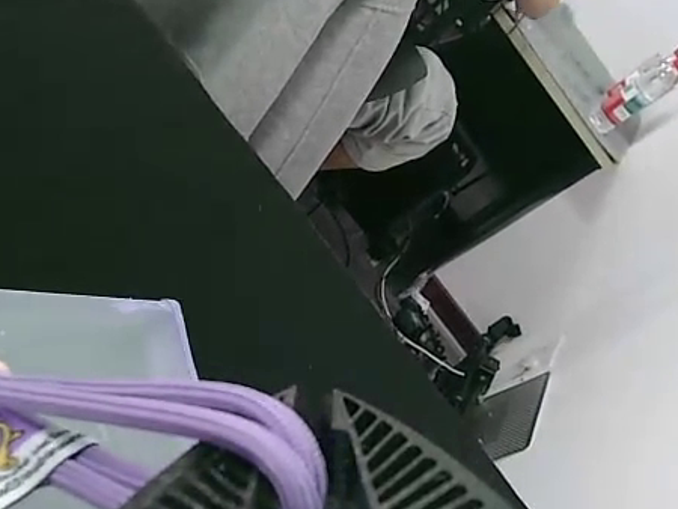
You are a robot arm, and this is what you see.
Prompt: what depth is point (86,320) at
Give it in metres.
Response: 0.374 m

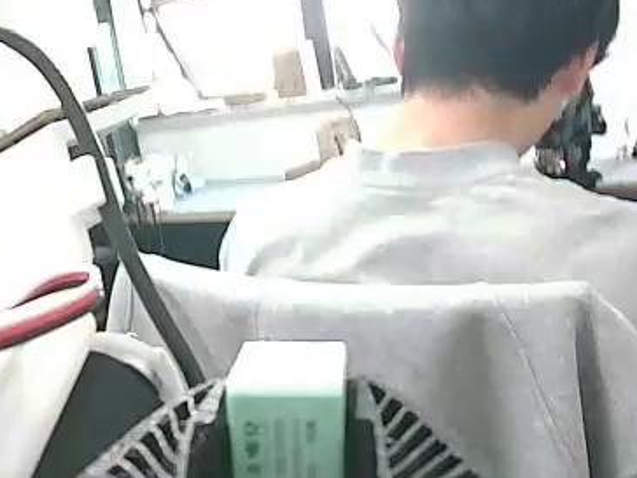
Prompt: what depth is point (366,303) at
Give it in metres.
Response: 0.611 m

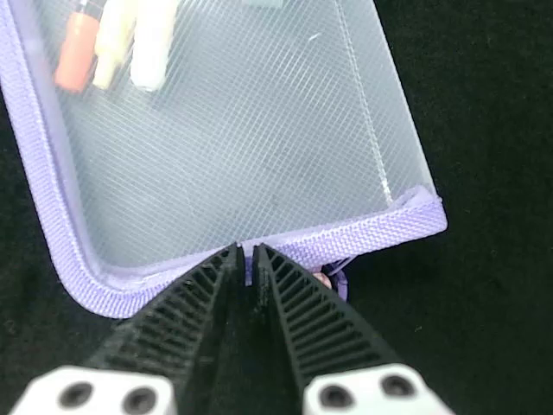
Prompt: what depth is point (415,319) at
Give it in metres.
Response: 0.169 m

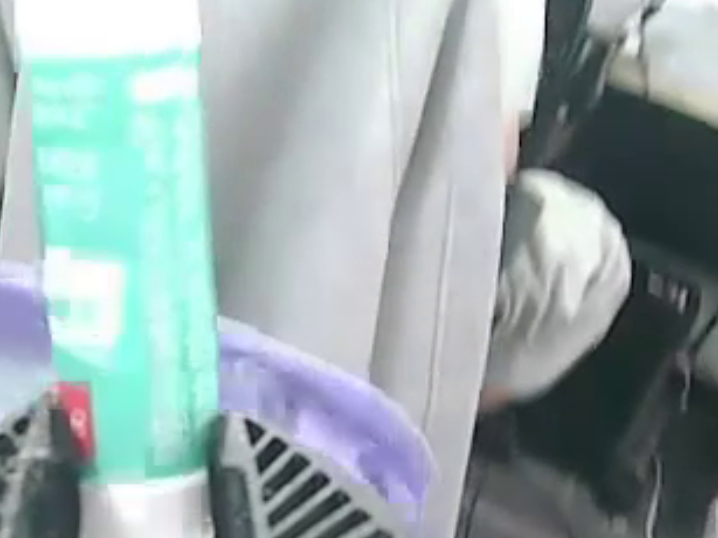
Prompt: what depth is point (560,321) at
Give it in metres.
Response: 1.170 m

